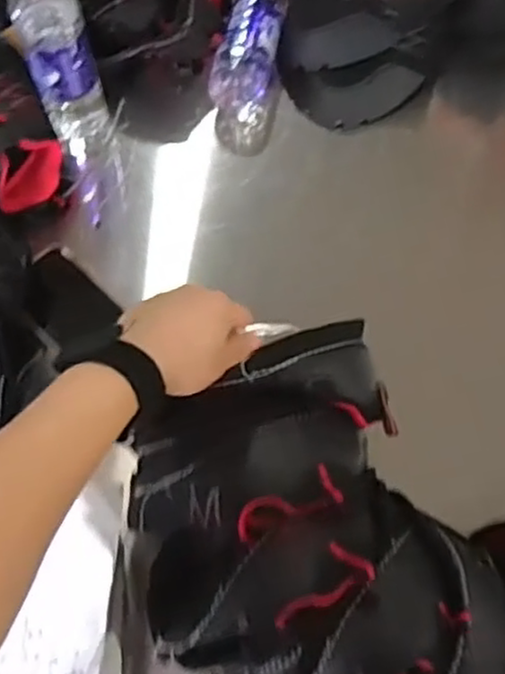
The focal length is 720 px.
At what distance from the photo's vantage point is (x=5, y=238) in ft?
2.260

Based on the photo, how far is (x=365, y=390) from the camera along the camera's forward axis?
0.546 m

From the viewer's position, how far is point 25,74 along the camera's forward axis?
0.720 m

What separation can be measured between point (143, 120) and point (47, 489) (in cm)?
59.4

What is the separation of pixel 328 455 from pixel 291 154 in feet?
1.407

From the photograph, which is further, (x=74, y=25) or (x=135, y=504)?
(x=74, y=25)

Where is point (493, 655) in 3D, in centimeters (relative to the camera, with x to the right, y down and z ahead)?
(15.5, 20.4, 47.6)

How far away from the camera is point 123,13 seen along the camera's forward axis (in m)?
0.809

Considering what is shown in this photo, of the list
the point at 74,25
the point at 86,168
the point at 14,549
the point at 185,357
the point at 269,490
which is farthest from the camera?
the point at 86,168

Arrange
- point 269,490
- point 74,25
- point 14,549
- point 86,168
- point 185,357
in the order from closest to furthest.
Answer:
point 14,549, point 185,357, point 269,490, point 74,25, point 86,168

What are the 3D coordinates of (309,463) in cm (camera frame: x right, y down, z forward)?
(3.9, 8.6, 50.0)

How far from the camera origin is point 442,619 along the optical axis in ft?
1.433

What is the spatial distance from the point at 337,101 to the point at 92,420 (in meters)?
0.554

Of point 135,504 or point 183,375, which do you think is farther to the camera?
point 135,504

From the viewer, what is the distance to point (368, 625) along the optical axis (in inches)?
16.97

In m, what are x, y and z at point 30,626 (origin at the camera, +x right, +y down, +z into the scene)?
(-0.150, 0.194, 0.498)

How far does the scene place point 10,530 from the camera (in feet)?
1.143

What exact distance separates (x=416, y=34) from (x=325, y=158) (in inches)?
6.76

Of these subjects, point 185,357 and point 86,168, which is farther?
point 86,168

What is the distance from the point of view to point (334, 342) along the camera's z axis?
53.9 centimetres

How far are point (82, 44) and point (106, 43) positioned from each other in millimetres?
95

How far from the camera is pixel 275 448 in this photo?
1.631 feet

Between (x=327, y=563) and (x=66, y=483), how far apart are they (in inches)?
6.78
